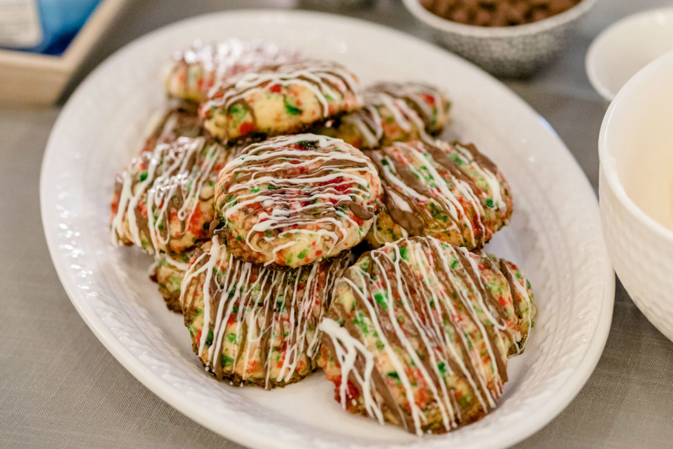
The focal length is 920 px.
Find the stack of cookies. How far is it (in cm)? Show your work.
Location: (326, 235)
Edge pixels: (168, 107), (504, 376)
Size in pixels = sqrt((504 - 168)^2 + (376 - 107)^2) = 430 px
Physical size: about 15.6 cm
Distance = focal length * physical size / size in pixels = 920 * 15.6 / 430 = 33.4 cm
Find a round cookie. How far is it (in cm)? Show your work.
Location: (419, 336)
Edge pixels: (334, 388), (524, 279)
Size in pixels = sqrt((524 - 334)^2 + (388 - 279)^2) = 219 px
Physical size: about 7.3 cm
Distance = focal length * physical size / size in pixels = 920 * 7.3 / 219 = 30.7 cm
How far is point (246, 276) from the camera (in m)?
0.34
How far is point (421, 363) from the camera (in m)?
0.30
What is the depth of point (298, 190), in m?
0.33
